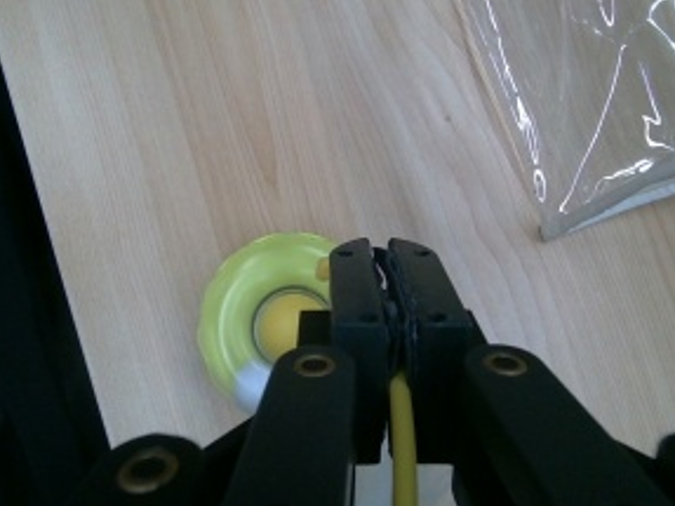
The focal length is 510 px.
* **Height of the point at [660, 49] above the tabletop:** 0.0 cm
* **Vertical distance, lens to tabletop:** 28.4 cm
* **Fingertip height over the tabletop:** 17.4 cm
